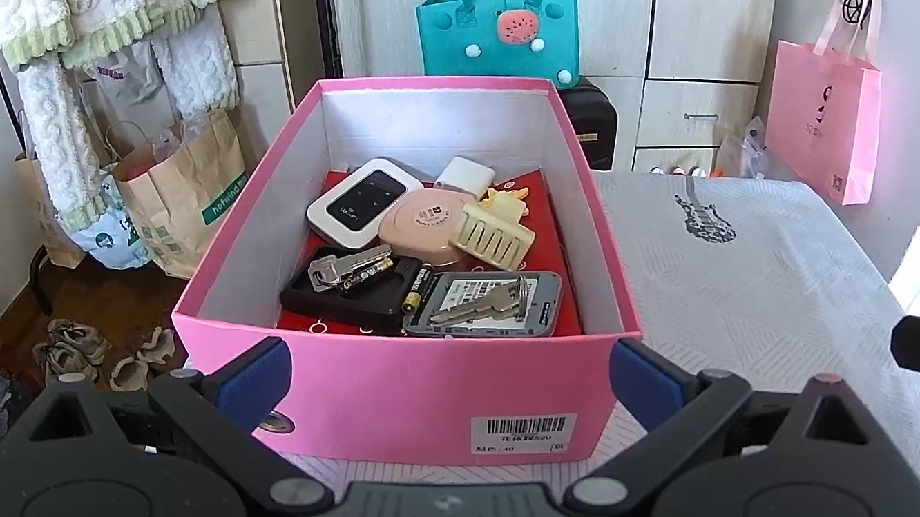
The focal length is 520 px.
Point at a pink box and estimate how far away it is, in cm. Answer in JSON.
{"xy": [385, 399], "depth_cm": 22.0}
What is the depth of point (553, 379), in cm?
20.7
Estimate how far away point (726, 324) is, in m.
0.334
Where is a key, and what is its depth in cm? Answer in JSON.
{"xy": [500, 302], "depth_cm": 31.3}
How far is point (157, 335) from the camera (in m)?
1.107
